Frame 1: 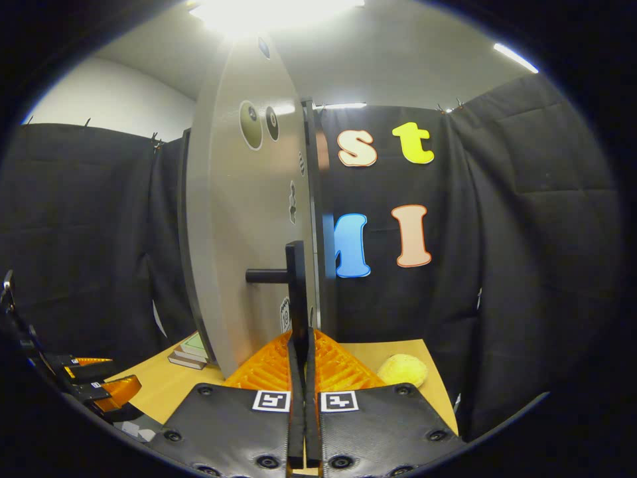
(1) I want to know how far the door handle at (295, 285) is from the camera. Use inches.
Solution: Around 4.5 in.
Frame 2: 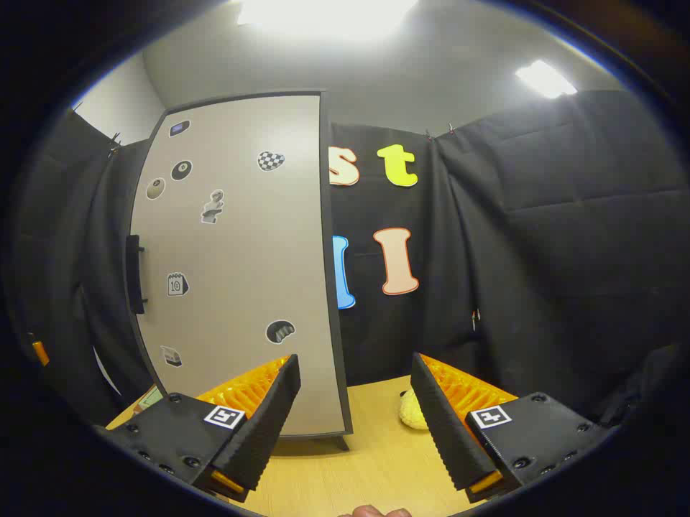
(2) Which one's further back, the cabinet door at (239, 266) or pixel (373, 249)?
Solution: It's pixel (373, 249).
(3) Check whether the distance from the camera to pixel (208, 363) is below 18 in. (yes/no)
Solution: Yes
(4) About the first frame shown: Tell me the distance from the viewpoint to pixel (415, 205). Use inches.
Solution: Close to 36.0 in.
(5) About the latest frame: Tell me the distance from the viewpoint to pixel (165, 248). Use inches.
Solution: Estimated at 11.6 in.
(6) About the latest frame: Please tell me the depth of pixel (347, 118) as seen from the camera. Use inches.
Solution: About 47.7 in from the camera.
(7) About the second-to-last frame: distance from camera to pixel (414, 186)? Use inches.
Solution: Pixel (414, 186) sits about 36.3 in away.
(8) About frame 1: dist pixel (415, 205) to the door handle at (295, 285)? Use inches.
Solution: Just about 37.4 in.
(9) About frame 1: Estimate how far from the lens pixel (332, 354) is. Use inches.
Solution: I'd estimate 3.9 in.
